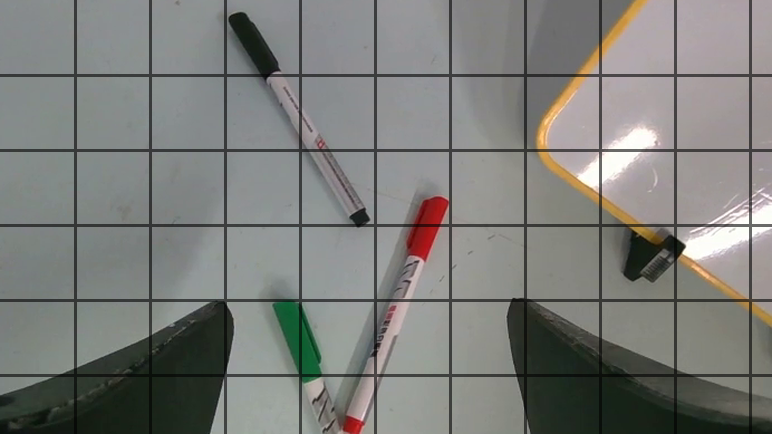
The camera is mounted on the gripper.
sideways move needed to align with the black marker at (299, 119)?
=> left 3.9 centimetres
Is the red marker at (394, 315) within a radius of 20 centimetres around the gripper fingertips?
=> yep
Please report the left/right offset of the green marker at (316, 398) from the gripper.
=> left 2.6 centimetres
